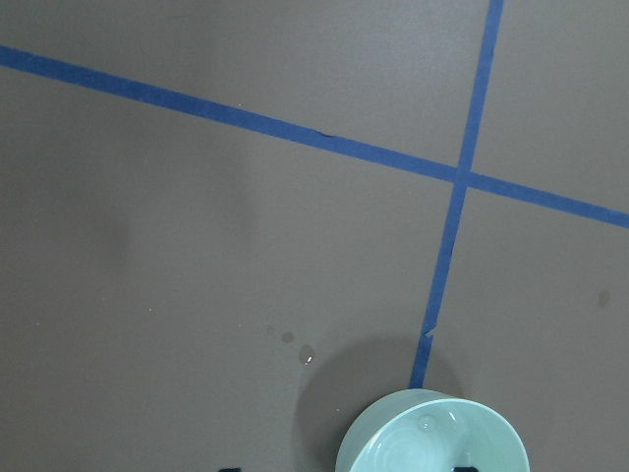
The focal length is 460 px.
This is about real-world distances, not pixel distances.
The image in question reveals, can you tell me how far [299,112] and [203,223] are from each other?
86 mm

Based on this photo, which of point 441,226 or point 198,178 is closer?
point 198,178

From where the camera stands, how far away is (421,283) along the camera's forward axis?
0.294 meters

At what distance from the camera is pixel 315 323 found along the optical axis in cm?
28.1

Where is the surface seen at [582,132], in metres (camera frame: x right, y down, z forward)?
(0.184, -0.073, 0.313)

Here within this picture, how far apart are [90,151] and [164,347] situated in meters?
0.116

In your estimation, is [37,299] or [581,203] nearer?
[37,299]

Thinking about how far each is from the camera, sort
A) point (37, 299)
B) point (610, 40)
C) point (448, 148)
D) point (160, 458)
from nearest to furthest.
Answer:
1. point (37, 299)
2. point (160, 458)
3. point (448, 148)
4. point (610, 40)

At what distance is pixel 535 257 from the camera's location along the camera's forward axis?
31.2 centimetres

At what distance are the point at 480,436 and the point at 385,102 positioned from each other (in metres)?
0.218

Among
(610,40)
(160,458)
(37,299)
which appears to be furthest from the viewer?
(610,40)

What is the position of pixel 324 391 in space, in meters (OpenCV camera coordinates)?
(0.006, 0.096, 0.285)

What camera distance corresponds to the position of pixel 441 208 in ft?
0.965

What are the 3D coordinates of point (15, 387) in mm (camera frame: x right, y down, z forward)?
(-162, 81, 245)

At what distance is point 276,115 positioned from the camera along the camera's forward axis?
26.6cm

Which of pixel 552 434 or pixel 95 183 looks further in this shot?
pixel 552 434

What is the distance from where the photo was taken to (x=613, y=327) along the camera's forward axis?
33.1cm

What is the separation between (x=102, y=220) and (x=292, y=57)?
14.1 centimetres

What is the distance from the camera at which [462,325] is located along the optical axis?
30.3 centimetres

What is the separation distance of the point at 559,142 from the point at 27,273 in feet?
1.108

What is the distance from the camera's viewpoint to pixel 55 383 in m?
0.250

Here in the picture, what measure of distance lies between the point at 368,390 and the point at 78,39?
26.3cm

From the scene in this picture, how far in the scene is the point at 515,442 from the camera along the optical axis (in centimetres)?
26.7
